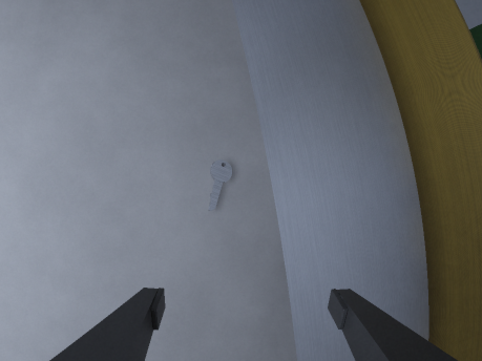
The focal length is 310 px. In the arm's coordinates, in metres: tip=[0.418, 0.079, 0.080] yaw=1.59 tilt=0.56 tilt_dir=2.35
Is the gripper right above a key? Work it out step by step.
Key: at (218, 178)
Spot straight below the gripper: (163, 267)
Gap right in the image ≈ 0.043 m
Gap up in the image ≈ 0.073 m
Image right, in the arm's axes = (cos(yaw), sin(yaw)) = (cos(1.59), sin(1.59)) = (-0.019, 1.000)
Image up, in the arm's axes = (-sin(yaw), cos(yaw)) = (-1.000, -0.019)
Move = gap right × image right + gap up × image up = 0.043 × (-0.019, 1.000) + 0.073 × (-1.000, -0.019) = (-0.074, 0.042) m
Target = tip + move = (0.418, 0.079) + (-0.074, 0.042) = (0.344, 0.121) m
Distance to move = √((-0.074)² + 0.042²) = 0.085 m
Lined up (within 0.02 m)? 0.085 ≥ 0.02, so no
